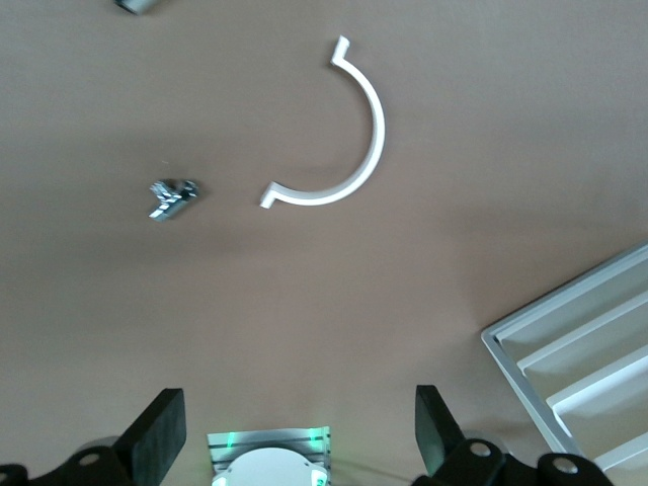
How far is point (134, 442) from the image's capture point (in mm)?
114

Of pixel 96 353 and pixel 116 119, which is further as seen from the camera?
pixel 96 353

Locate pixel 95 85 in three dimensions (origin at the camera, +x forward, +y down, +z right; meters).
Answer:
(0.396, -0.165, -0.236)

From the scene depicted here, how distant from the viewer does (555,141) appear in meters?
0.457

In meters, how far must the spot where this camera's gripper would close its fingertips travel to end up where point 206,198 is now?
0.339

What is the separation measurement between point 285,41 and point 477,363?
1.680 feet

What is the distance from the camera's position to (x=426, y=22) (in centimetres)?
39.6

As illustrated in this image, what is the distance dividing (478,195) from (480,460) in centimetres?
42.4

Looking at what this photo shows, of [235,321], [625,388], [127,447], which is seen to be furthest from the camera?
[235,321]

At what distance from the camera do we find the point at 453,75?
418 mm

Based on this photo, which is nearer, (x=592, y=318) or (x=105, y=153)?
(x=105, y=153)

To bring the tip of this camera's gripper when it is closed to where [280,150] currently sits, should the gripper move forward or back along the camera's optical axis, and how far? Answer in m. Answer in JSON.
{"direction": "forward", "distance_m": 0.274}

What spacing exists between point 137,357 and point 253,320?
17.3cm

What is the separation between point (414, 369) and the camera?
0.588 meters

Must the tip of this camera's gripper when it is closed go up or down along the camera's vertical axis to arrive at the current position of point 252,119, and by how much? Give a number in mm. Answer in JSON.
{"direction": "up", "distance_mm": 200}

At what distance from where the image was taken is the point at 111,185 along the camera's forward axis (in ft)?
1.442

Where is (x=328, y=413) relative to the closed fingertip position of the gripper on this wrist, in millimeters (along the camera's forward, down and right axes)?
(449, 198, 13)

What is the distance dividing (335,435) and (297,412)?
0.274ft

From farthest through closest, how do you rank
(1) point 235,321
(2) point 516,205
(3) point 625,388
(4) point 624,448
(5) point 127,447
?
1. (1) point 235,321
2. (2) point 516,205
3. (3) point 625,388
4. (4) point 624,448
5. (5) point 127,447

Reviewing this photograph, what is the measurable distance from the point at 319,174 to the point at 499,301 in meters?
0.312

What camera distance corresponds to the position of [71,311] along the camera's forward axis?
502 millimetres

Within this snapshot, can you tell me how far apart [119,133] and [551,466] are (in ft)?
1.507

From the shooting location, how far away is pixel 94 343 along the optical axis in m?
0.525

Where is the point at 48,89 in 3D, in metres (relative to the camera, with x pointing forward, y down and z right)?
(0.394, -0.160, -0.283)

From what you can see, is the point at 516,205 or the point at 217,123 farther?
the point at 516,205

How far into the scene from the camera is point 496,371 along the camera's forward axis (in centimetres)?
60.3

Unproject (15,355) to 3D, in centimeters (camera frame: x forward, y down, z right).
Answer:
(52.3, 14.6, -41.8)
